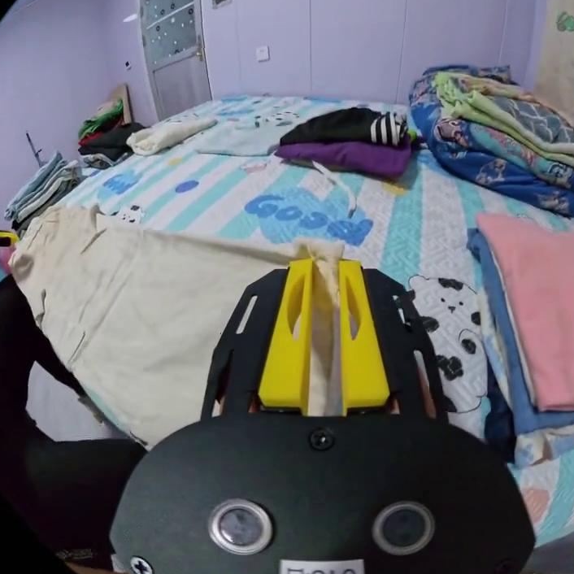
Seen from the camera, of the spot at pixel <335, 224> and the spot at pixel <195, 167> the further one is the spot at pixel <195, 167>.
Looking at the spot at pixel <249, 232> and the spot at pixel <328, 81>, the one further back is the spot at pixel <328, 81>.
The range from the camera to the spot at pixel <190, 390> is two hundred twenty-nine millimetres.
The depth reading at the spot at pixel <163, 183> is five hundred seventy-seven millimetres.
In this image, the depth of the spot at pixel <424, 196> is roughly four hundred eleven millimetres.
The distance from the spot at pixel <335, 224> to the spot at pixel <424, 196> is two hundred thirty-two millimetres.
